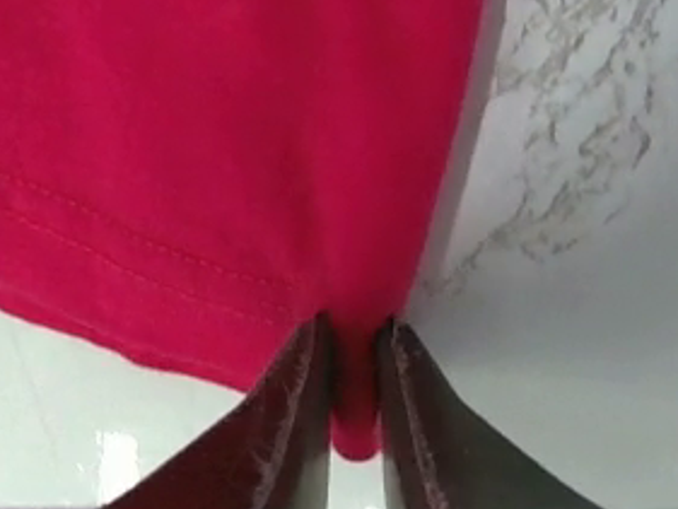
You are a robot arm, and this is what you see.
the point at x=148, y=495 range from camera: 8.4 centimeters
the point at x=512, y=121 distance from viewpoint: 13.4 centimeters
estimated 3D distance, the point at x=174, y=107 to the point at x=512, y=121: 5.2 centimeters
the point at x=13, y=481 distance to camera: 20.1 centimeters
